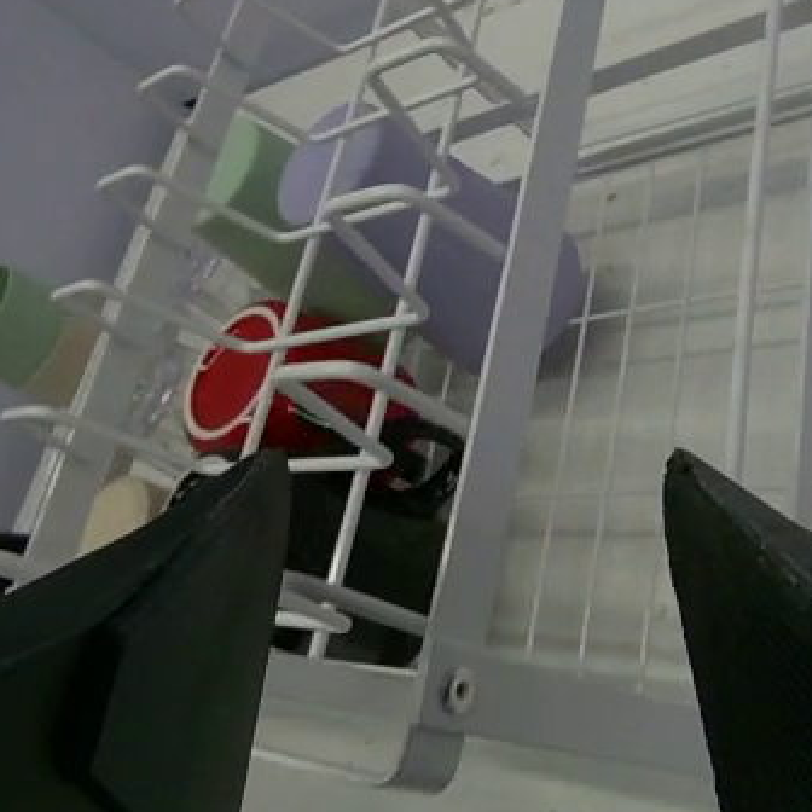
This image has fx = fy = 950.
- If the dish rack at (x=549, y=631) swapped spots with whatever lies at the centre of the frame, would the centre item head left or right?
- Right
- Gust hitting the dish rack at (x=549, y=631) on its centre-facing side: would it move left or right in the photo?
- Right
